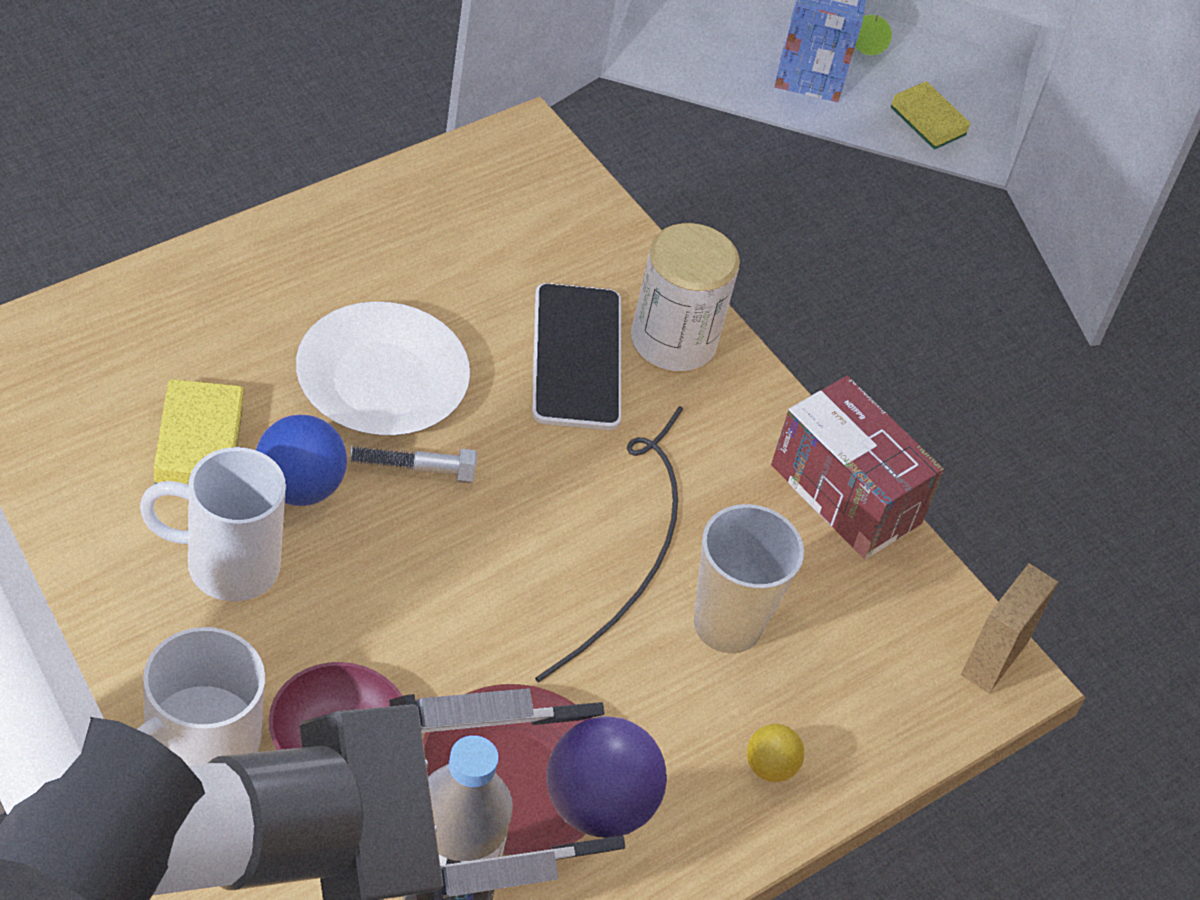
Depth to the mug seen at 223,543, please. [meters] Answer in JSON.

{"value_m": 1.75}

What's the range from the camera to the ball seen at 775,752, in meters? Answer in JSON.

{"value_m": 1.74}

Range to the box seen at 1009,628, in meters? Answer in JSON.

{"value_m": 1.79}

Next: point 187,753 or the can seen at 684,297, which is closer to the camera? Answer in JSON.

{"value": "point 187,753"}

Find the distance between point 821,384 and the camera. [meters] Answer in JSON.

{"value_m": 3.11}

